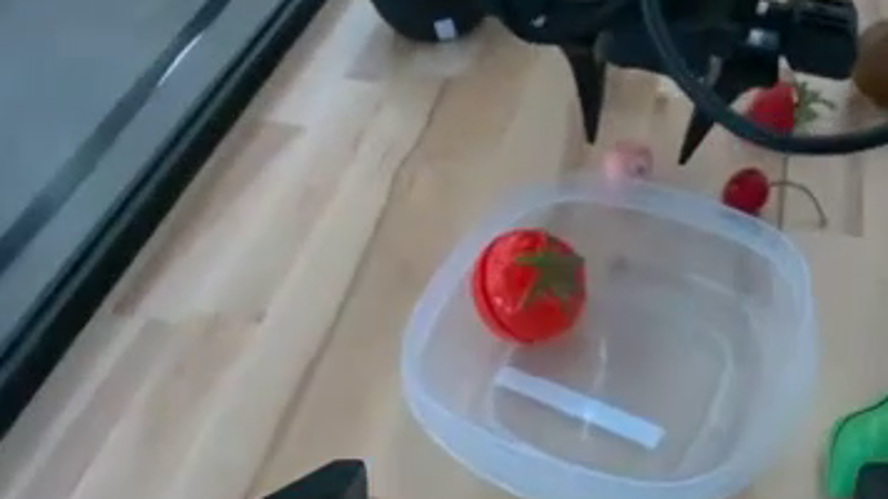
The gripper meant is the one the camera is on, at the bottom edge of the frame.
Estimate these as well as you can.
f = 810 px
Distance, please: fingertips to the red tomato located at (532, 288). 26.8 cm.
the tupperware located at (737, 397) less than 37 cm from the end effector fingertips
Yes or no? Yes.
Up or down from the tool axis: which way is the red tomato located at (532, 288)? Down.
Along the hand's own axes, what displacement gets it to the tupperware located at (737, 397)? Right: 8.2 cm, down: 9.5 cm, forward: 25.7 cm.
